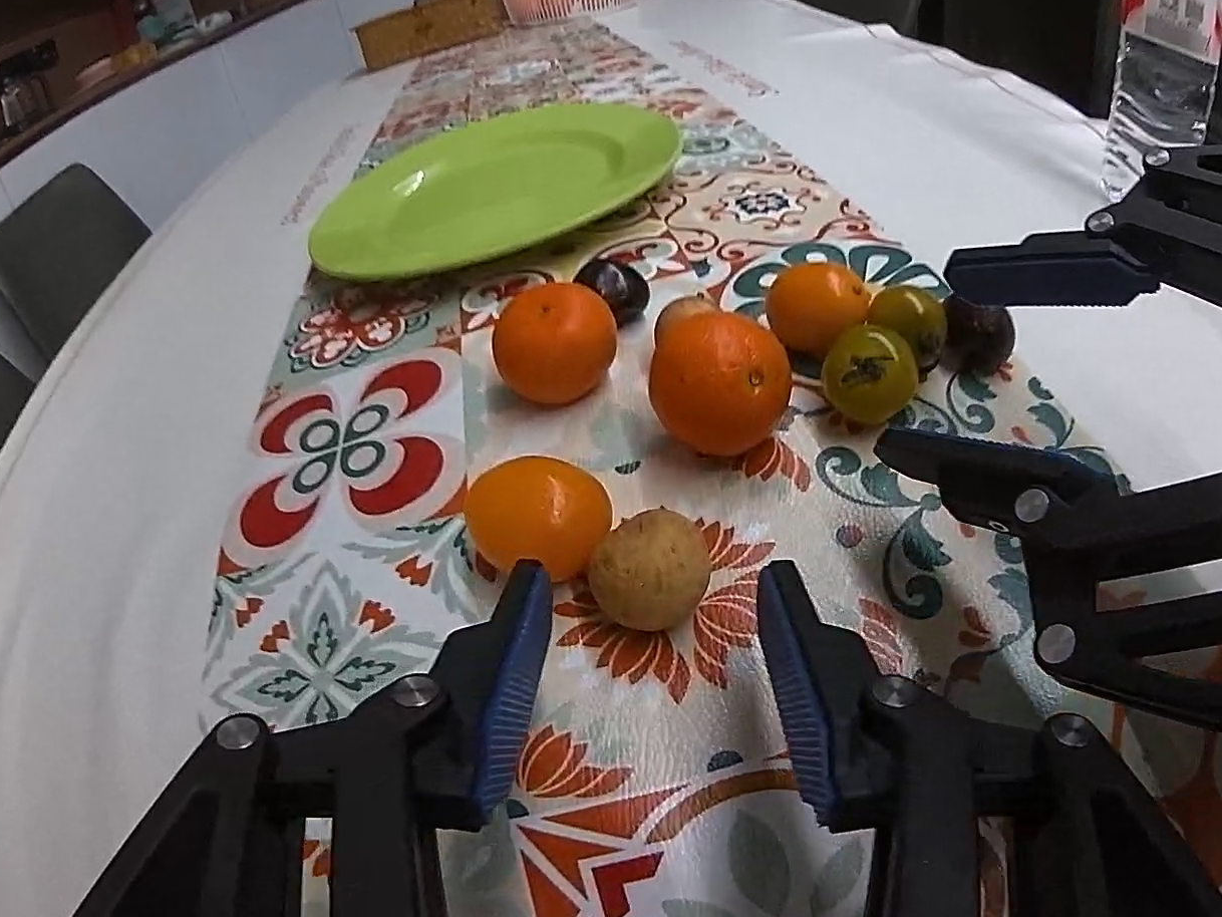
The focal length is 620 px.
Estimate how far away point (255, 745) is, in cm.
6.2
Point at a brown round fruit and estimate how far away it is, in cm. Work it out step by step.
Location: (649, 569)
Edge pixels: (621, 626), (678, 512)
Span in pixels = sqrt((678 - 621)^2 + (626 - 512)^2) = 127 px
Actual span ≈ 2.9 cm
Depth = focal length * actual span / span in pixels = 620 * 2.9 / 127 = 14.2 cm
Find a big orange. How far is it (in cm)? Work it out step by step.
Location: (720, 384)
Edge pixels: (651, 354), (785, 413)
Span in pixels = sqrt((785 - 651)^2 + (413 - 354)^2) = 146 px
Actual span ≈ 3.9 cm
Depth = focal length * actual span / span in pixels = 620 * 3.9 / 146 = 16.6 cm
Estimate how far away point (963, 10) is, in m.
1.61
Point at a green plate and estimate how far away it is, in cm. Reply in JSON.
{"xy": [500, 189], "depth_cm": 33.8}
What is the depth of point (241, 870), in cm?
4.2
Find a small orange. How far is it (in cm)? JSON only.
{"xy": [539, 515], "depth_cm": 14.4}
